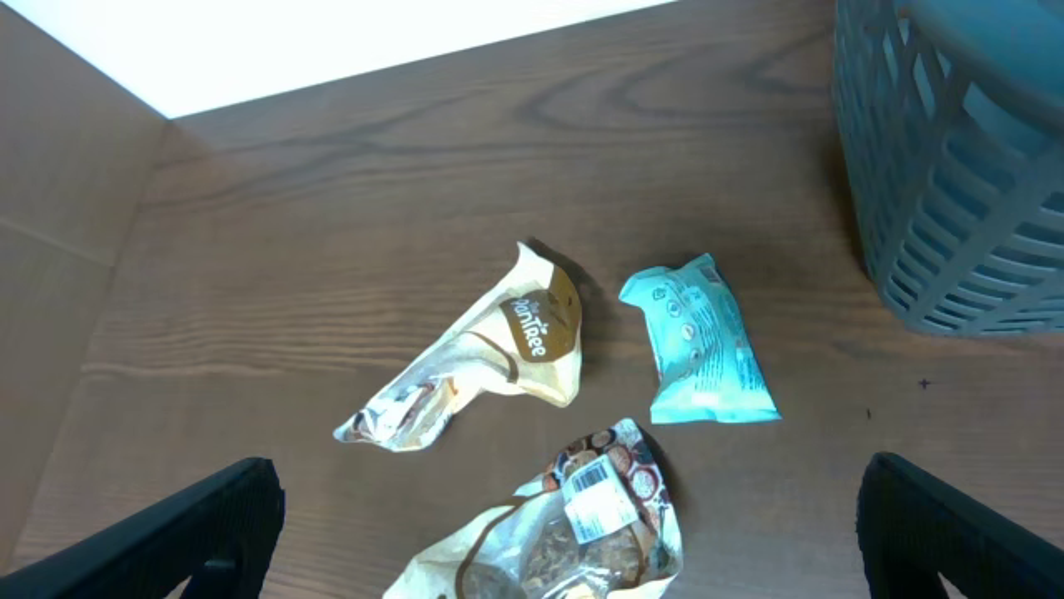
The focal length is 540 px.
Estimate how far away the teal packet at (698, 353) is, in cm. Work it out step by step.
True size ≈ 10.6 cm
Edge pixels: (675, 268), (717, 422)
Size in the image = √((717 − 675)² + (422 − 268)²) = 160 px
Depth = focal length × true size / size in the image = 540 × 10.6 / 160 = 35.8 cm
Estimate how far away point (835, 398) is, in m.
0.348
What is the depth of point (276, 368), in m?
0.508
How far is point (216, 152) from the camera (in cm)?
65.9
